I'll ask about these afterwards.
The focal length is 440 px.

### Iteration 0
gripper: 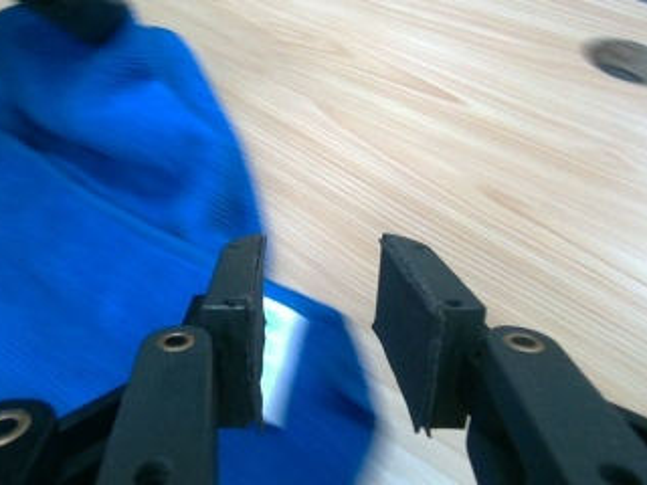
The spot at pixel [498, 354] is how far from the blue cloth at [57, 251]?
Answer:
16.4cm
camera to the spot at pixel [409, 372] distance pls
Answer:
8.4cm
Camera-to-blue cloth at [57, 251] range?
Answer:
16.4cm
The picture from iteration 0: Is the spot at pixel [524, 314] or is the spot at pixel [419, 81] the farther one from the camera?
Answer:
the spot at pixel [419, 81]

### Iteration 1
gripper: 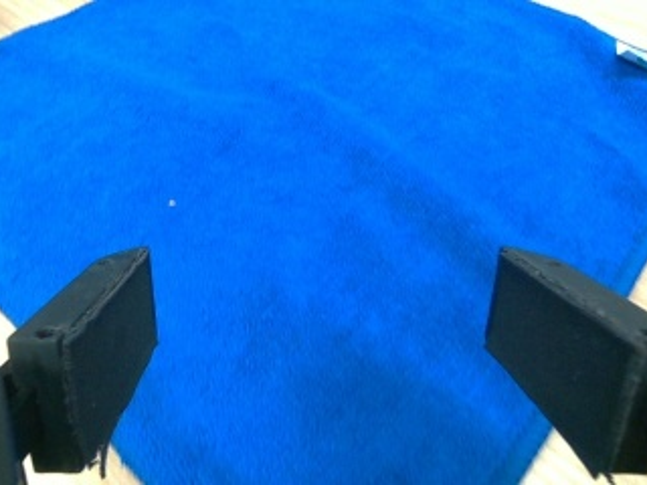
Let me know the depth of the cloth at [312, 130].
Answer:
19.4cm
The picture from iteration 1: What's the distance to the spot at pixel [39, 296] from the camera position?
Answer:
14.7cm
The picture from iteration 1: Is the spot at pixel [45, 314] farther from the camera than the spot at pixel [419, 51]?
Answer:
no
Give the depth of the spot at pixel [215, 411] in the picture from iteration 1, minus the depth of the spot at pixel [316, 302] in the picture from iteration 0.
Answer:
-3.1cm
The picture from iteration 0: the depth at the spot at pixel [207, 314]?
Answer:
7.2cm
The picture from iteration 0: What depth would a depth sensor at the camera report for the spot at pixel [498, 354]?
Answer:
6.6cm
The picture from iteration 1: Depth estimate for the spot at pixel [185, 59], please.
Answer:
21.9cm
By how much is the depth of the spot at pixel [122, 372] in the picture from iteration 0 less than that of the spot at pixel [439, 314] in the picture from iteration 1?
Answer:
2.2cm
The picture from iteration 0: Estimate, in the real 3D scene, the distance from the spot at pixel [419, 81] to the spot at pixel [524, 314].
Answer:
14.4cm
